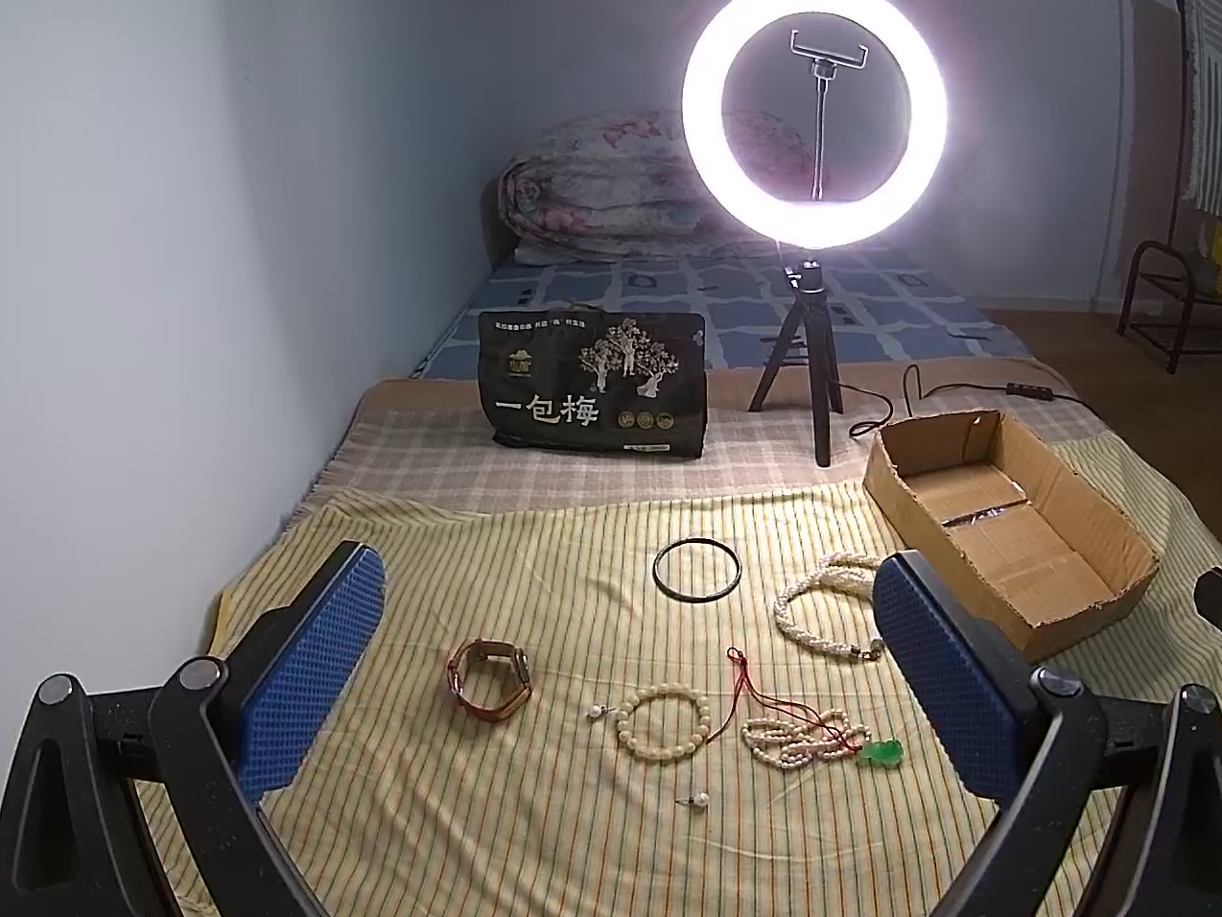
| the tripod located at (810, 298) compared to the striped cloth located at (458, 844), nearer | The striped cloth. |
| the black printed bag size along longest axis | 238 mm. |
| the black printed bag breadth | 145 mm. |
